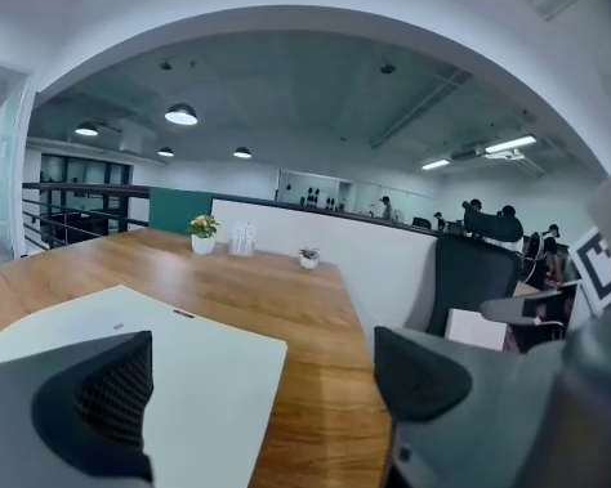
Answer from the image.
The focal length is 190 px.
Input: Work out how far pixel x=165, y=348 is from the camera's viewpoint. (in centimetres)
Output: 17.1
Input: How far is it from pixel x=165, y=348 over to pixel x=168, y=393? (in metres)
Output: 0.060
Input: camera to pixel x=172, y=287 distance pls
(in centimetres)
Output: 39.5
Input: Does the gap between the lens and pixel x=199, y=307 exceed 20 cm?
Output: Yes
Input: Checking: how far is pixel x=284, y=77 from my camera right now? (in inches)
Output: 113.7
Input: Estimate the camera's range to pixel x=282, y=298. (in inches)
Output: 19.3
